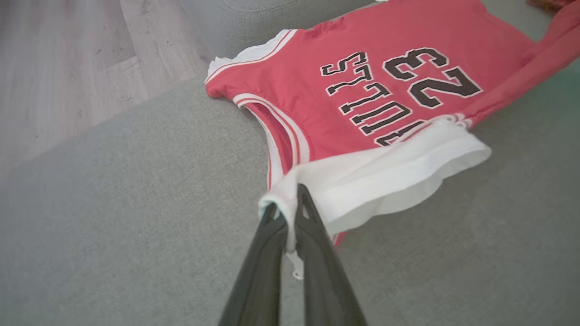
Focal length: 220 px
Identify the one closer to the camera: pixel <428, 276> or pixel <135, 196>.

Pixel <428, 276>.

I'm trying to figure out if pixel <98, 111> or pixel <123, 283> is closer to the camera. Which?

Pixel <123, 283>.

Estimate how far from the lens pixel <175, 174> is. No need to be exact.

0.23 m.

camera to pixel <134, 170> distance pls
No need to be exact.

0.23 m.

What depth would a depth sensor at the camera report for pixel <532, 151>? No need to be exact.

0.21 m.

